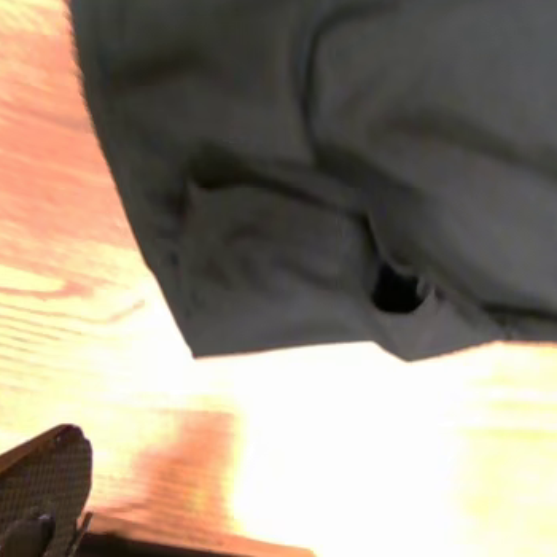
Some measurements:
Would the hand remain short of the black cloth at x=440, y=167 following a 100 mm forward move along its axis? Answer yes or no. yes
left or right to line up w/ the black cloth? right
